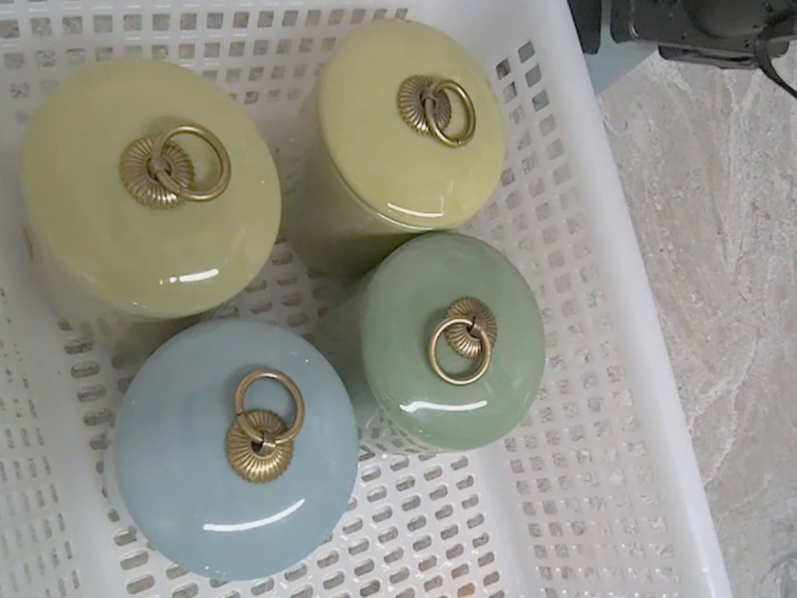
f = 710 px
**Passing an item from the spot of the grey-blue tea canister near x=234, y=436 to the spot of the green canister near x=431, y=339, which image direction does it move: right or left?**
Right.

**Which way could the green canister near x=431, y=339 slide in the image and risk hitting the grey-blue tea canister near x=234, y=436, right or left?**
Left.

